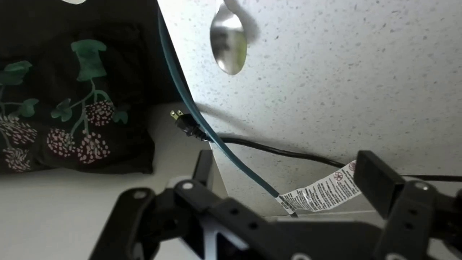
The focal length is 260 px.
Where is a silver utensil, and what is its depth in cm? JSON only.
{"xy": [228, 40], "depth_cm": 23.6}
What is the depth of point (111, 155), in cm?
58.2
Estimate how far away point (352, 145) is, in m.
0.334
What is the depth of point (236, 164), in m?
0.343
